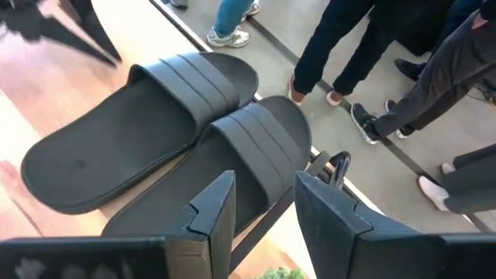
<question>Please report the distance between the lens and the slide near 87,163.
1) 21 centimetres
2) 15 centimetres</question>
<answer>1</answer>
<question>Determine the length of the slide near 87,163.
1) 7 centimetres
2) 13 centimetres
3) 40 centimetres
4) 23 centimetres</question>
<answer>4</answer>
